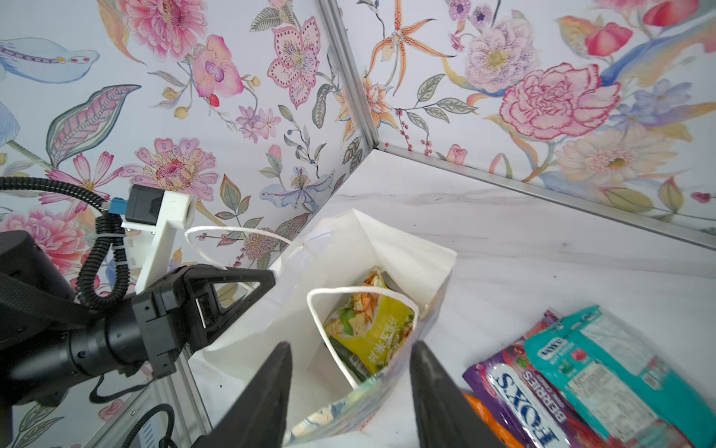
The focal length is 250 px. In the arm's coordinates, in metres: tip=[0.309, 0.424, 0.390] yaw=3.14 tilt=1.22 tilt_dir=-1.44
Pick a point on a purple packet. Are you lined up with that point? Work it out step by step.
Purple packet: at (528, 406)
Spot straight below the gripper: (436, 424)
Error right in the picture ≈ 0.119 m
Error up in the picture ≈ 0.011 m
Picture right, in the arm's axes = (cos(yaw), sin(yaw)) = (cos(3.14), sin(3.14)) = (-1.000, 0.002)
Picture up, in the arm's axes = (-sin(yaw), cos(yaw)) = (-0.002, -1.000)
Move = error right × picture right + error up × picture up = 0.119 × (-1.000, 0.002) + 0.011 × (-0.002, -1.000) = (-0.119, -0.011) m
New position = tip + move = (0.309, 0.424) + (-0.119, -0.011) = (0.190, 0.413) m
Distance to move = √((-0.119)² + (-0.011)²) = 0.120 m
Lined up (within 0.02 m)? 0.120 ≥ 0.02, so no
